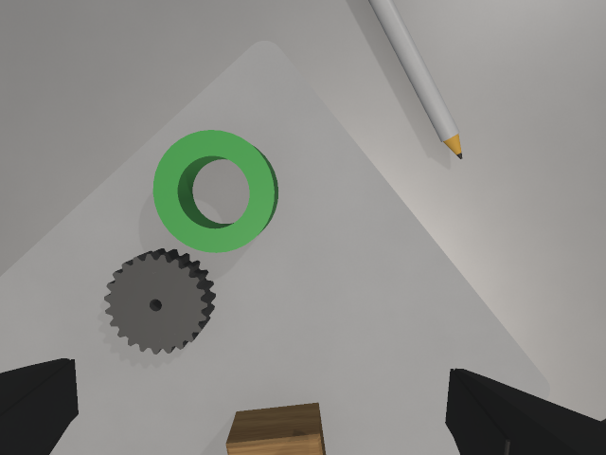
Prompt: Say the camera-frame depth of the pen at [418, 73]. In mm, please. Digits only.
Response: 149

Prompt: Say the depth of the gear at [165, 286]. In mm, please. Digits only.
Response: 157

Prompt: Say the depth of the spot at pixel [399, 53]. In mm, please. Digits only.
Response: 150

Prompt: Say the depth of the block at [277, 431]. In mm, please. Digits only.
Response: 160

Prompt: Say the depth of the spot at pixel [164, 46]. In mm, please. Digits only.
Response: 158

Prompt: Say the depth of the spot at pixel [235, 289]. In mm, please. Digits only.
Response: 172

